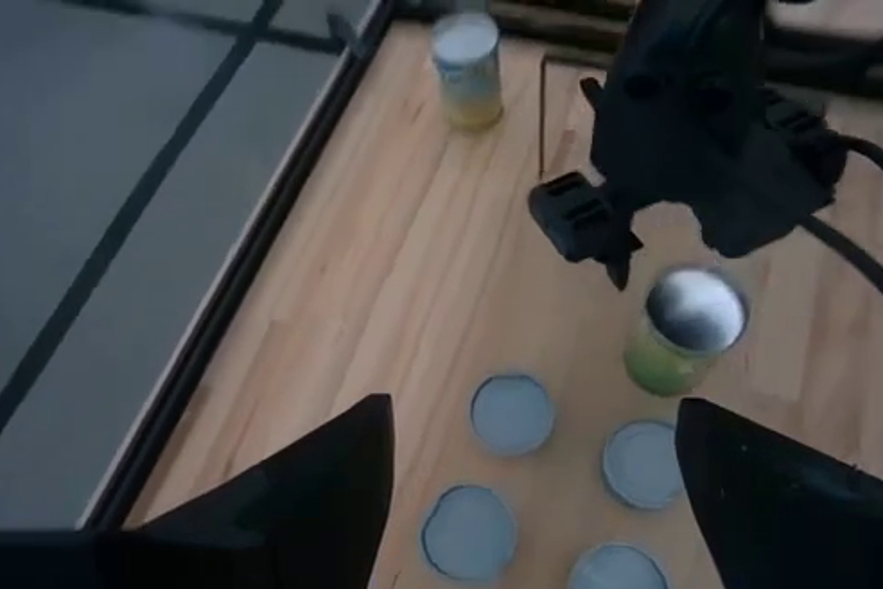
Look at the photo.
Which way is the can at (693, 316) from the fingertips, left or right, and how far? Roughly is fine. -> right: 12 centimetres
If the gripper moves 52 centimetres in the direction it points, is it still short of the can at (693, 316), or not? Yes or no? -> no
